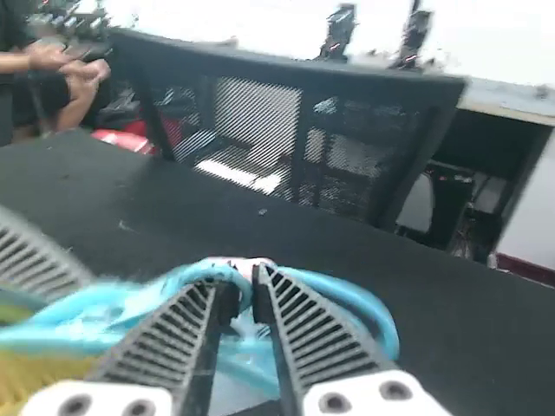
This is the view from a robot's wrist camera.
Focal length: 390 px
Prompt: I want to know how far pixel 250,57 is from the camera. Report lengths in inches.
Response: 19.8

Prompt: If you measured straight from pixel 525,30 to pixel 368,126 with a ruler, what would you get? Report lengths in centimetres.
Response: 137.0

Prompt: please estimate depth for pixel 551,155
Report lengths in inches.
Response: 53.1

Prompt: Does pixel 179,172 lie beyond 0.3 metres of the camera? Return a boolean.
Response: true

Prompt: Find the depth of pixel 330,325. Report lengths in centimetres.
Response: 10.0

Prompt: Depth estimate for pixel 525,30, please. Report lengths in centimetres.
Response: 146.2

